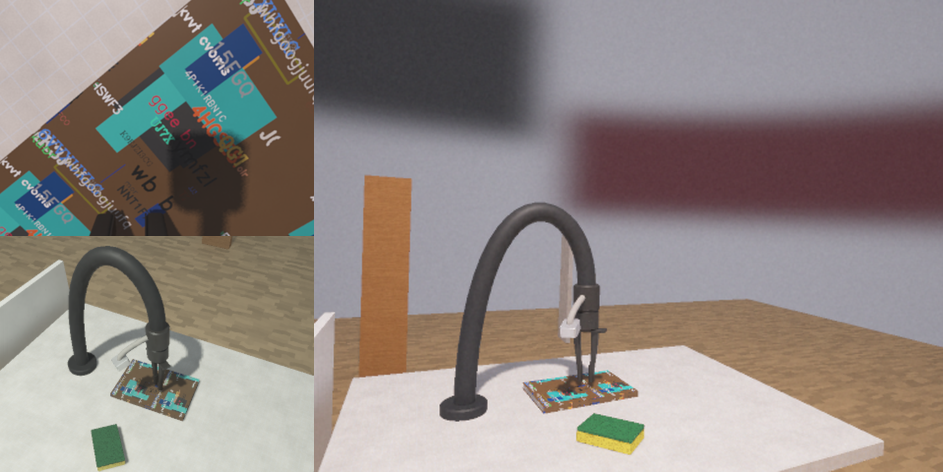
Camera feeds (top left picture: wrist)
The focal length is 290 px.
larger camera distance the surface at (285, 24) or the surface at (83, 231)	The surface at (83, 231)
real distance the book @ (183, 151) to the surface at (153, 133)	2 cm
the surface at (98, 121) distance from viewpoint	15 cm
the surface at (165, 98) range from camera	15 cm
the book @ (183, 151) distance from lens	15 cm
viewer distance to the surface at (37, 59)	15 cm
